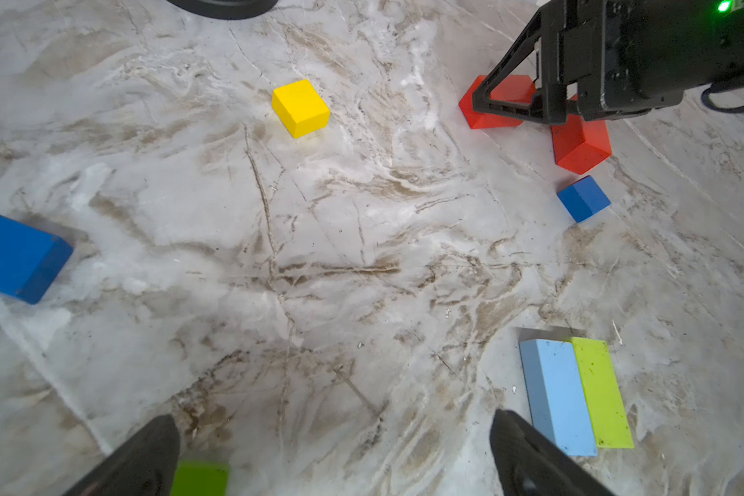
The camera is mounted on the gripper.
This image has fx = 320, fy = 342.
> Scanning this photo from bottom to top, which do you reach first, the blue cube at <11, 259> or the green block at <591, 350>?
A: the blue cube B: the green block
B
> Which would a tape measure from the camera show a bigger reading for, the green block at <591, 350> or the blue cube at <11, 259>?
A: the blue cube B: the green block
B
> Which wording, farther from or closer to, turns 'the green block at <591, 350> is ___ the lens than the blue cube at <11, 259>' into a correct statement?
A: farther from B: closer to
A
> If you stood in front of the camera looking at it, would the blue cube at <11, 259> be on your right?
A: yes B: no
A
